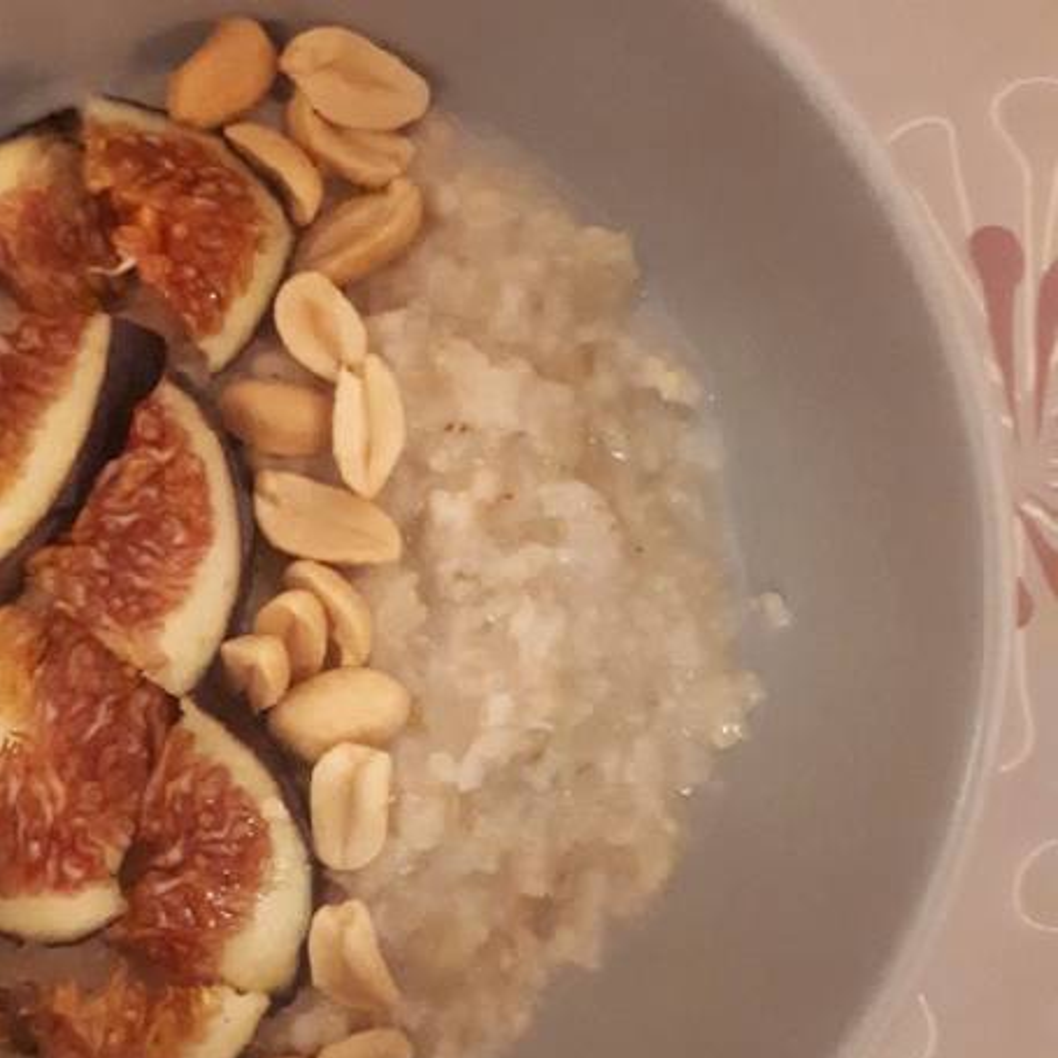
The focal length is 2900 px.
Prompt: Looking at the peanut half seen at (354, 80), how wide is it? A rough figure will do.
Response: ~10 mm

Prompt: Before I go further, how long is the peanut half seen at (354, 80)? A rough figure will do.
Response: ~17 mm

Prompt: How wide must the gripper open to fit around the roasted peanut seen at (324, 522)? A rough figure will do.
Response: ~8 mm

